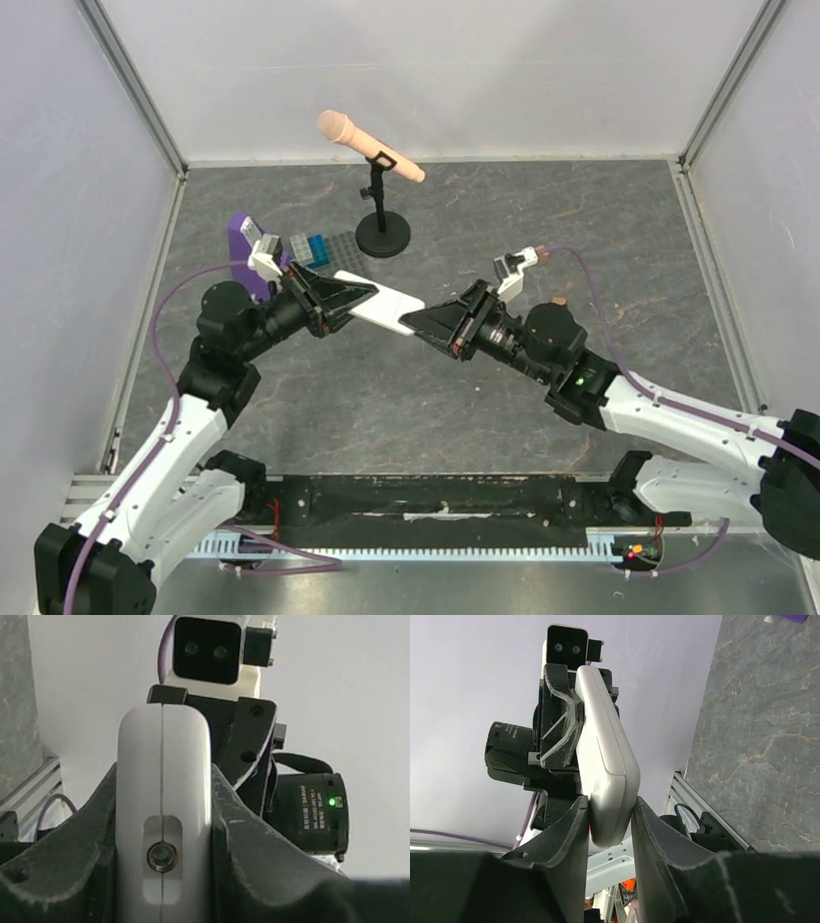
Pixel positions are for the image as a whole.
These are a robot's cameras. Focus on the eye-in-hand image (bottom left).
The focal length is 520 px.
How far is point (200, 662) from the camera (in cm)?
31.4
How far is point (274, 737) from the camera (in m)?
0.29
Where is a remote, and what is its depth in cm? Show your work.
Location: (164, 775)
Endpoints: (115, 847), (208, 847)
Size in pixels = 208 − 115 = 93 px
True size ≈ 1.7 cm
Depth = focal length × true size / size in pixels = 520 × 1.7 / 93 = 9.5 cm
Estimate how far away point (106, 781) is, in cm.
13.1
